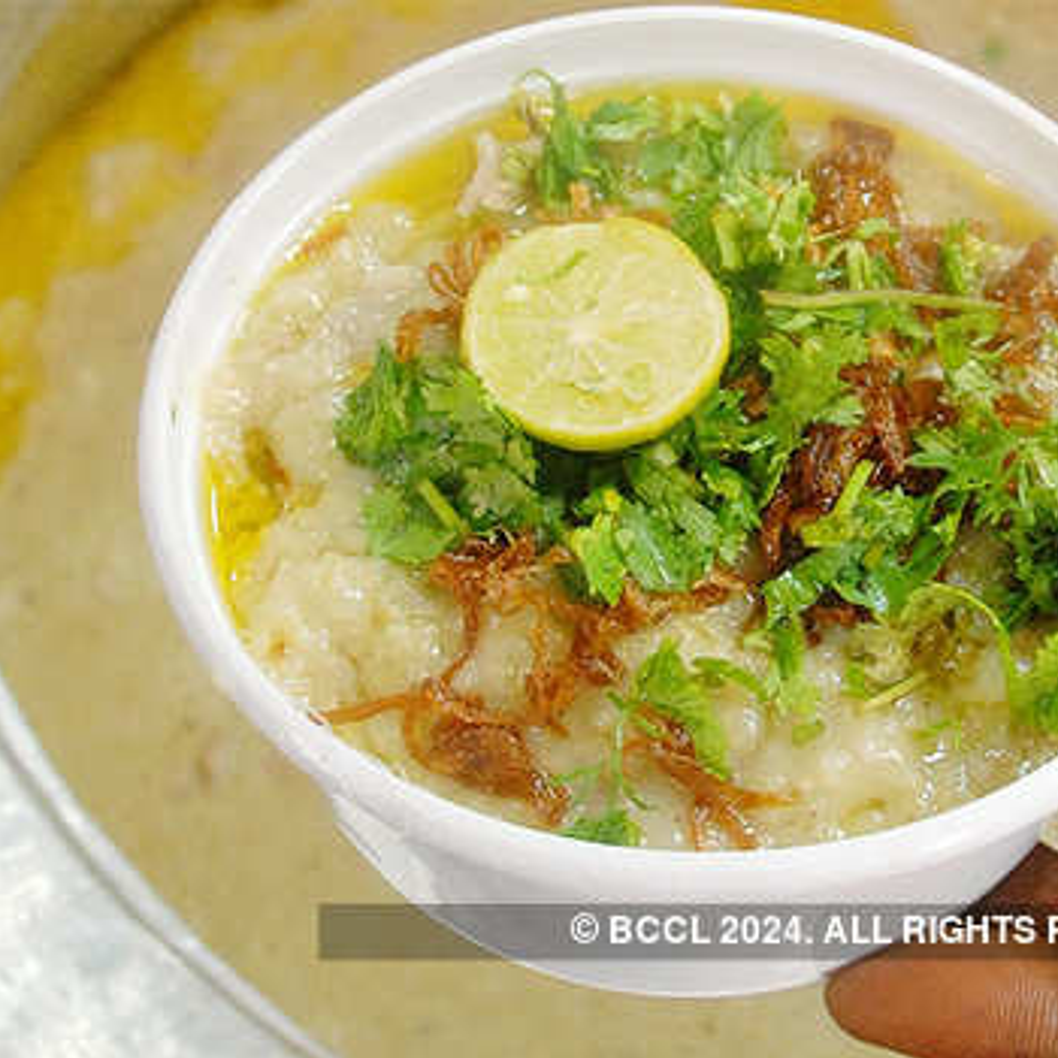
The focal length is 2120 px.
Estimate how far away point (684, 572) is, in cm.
23.2
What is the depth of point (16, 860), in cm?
30.8
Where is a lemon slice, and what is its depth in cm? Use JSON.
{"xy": [597, 331], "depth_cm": 23.1}
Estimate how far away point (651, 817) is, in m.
0.23
